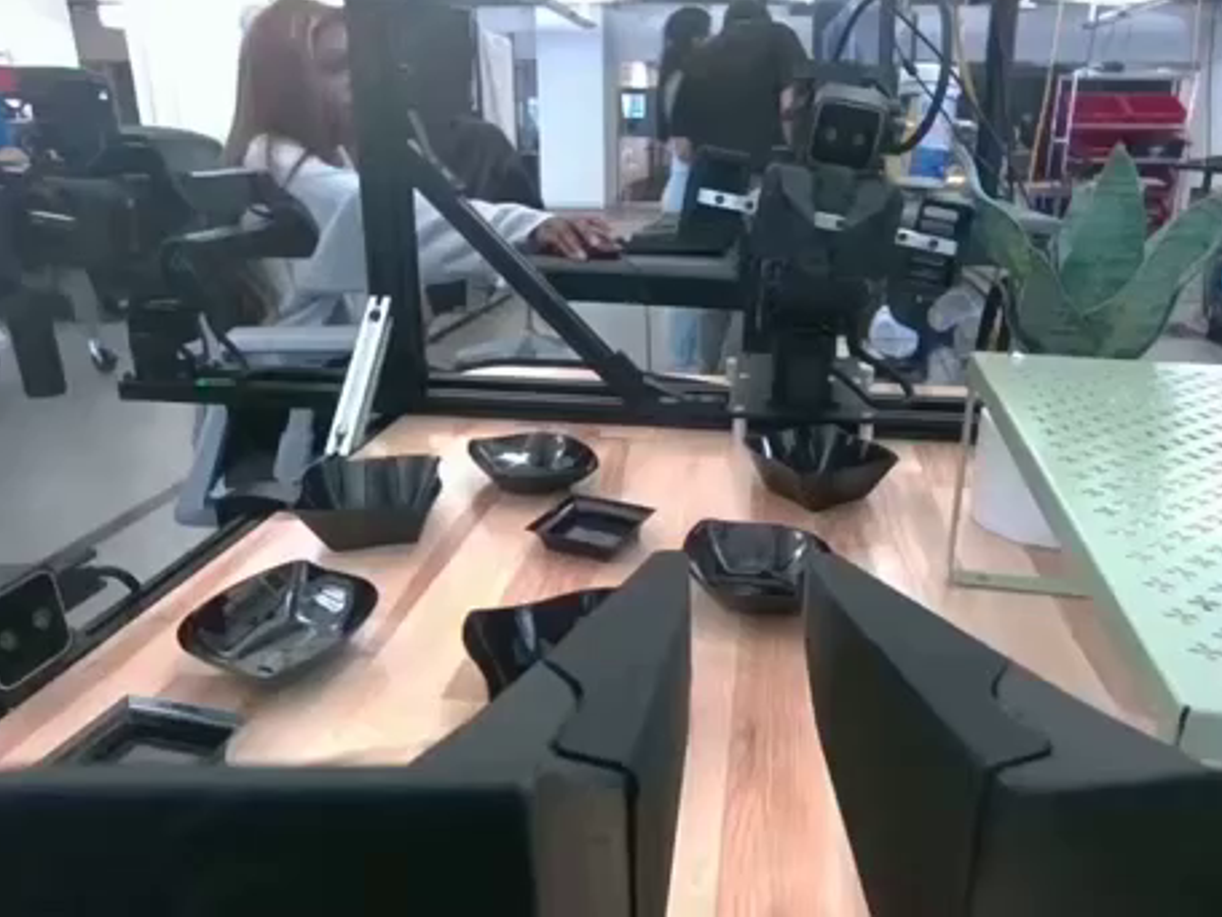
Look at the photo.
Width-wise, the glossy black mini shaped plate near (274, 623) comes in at 8 cm.
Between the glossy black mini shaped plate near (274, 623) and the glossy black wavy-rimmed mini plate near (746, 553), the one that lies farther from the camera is the glossy black wavy-rimmed mini plate.
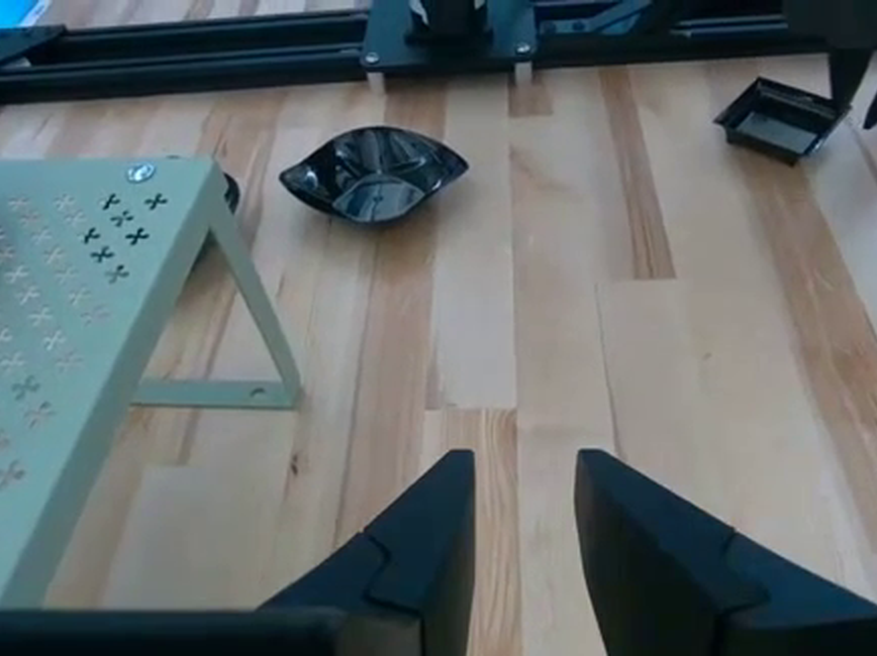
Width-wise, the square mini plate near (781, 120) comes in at 6 cm.
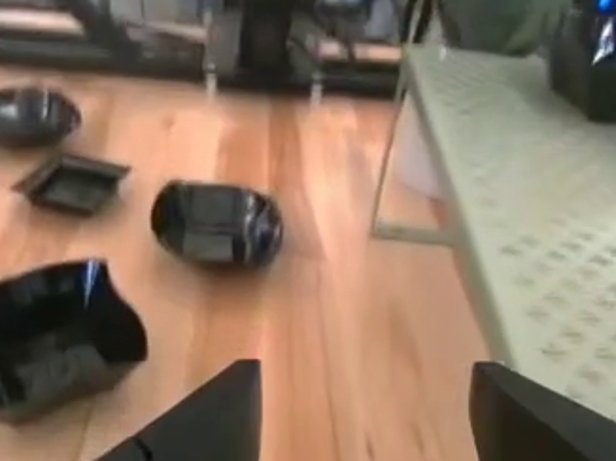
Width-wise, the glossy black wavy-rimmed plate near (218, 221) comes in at 9 cm.
